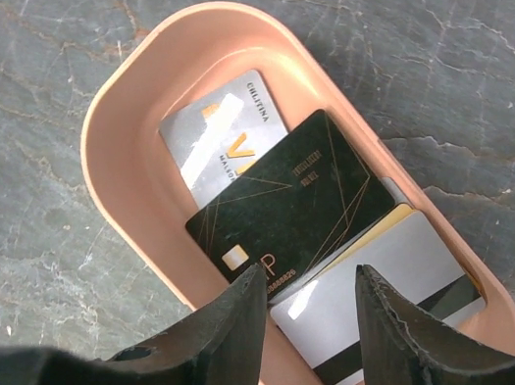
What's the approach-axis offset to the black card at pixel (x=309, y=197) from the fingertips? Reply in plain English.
Around 48mm forward.
